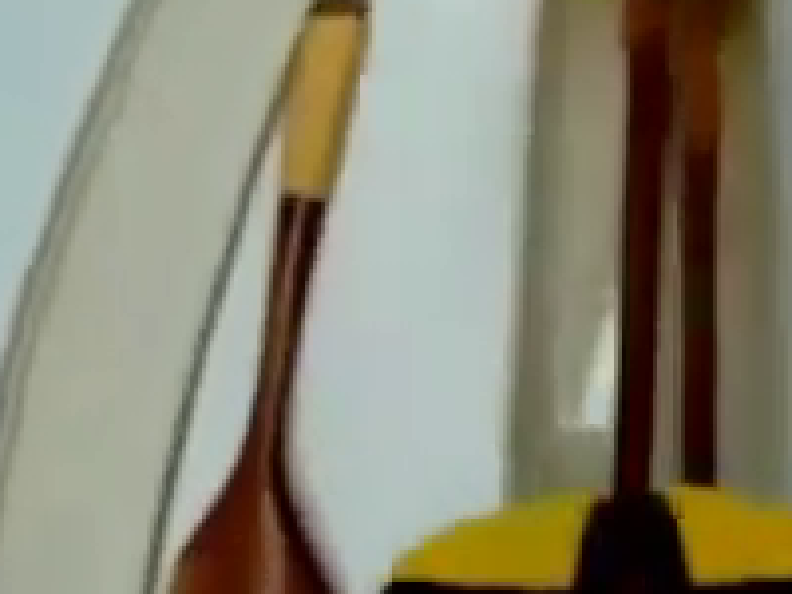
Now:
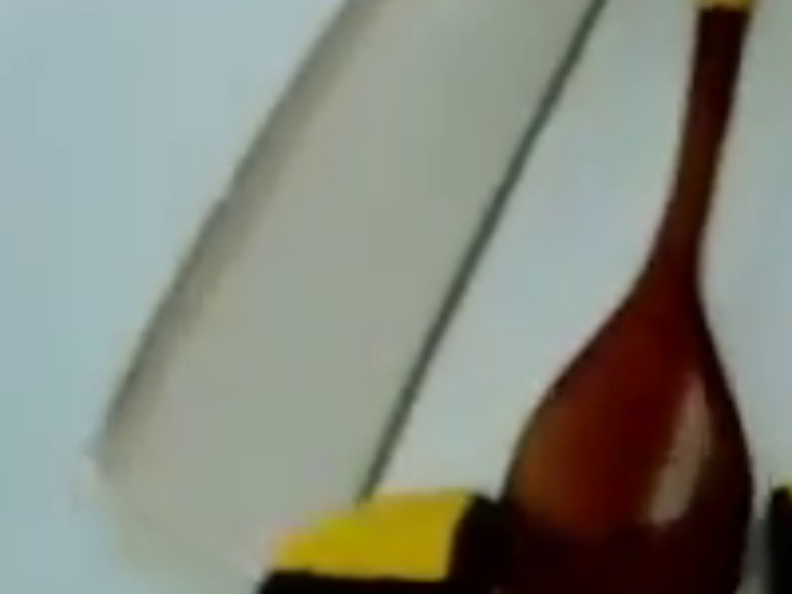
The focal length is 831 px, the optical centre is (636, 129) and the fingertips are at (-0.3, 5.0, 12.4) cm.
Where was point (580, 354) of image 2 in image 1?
[206, 515]
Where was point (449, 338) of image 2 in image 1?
[179, 483]
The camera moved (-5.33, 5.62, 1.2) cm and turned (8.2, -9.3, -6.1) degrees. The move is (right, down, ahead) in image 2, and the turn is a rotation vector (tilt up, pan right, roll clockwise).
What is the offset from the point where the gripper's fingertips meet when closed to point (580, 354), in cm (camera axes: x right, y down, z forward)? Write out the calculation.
Same point in image 1: (206, 515)
Lens distortion: too large to triangulate
Depth ~ 13.0 cm
Right of the camera = (x - centre x) * depth / focal length = (580 - 636) * 13.0 / 831 = -0.9 cm
Down from the camera = (y - centre y) * depth / focal length = (354 - 129) * 13.0 / 831 = 3.5 cm
Offset = (right, down, depth) - fingertips = (-0.9, 3.5, 13.0) - (-0.3, 5.0, 12.4) = (-0.6, -1.5, 0.6) cm
Between the fingers? maybe
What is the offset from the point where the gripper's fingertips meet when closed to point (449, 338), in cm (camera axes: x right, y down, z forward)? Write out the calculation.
Same point in image 1: (179, 483)
Lens distortion: too large to triangulate
Depth ~ 14.1 cm
Right of the camera ~ -3.3 cm
Down from the camera ~ 3.7 cm
Offset = (right, down, depth) - fingertips = (-3.3, 3.7, 14.1) - (-0.3, 5.0, 12.4) = (-3.0, -1.3, 1.7) cm
Between the fingers? no
